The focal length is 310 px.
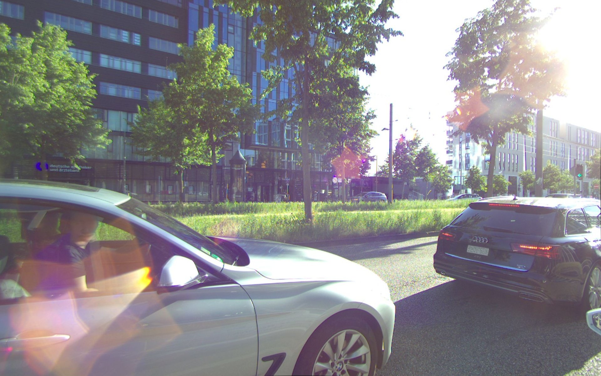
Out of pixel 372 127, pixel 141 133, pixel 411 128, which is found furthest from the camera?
pixel 411 128

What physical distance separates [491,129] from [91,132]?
31032 mm

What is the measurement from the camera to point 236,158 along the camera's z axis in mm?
29095

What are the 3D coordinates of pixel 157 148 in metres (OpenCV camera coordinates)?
(-12.68, -3.49, 26.94)

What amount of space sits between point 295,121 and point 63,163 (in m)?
37.3

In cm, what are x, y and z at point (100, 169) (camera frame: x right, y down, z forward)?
(-2446, -239, 3726)

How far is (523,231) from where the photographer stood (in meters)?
3.76

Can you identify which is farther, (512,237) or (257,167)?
(257,167)

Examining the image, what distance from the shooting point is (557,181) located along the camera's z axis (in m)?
72.6

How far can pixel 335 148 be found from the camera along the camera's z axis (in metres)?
23.4

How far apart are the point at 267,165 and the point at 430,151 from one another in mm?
25997

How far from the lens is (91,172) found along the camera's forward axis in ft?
120

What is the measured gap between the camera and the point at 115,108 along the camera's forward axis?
37.9 m

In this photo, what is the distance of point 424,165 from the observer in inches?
1132

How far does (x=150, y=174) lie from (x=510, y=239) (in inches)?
1673

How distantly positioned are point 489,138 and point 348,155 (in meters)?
10.8

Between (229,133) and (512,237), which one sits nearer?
(512,237)

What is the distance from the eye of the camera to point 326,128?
21873 millimetres

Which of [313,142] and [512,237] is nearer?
[512,237]

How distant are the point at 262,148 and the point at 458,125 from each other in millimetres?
38347

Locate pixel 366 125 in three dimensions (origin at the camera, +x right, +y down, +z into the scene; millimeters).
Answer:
(4824, -4668, 23250)

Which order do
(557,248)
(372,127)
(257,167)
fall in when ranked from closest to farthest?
(557,248)
(372,127)
(257,167)

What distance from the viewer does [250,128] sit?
833 inches
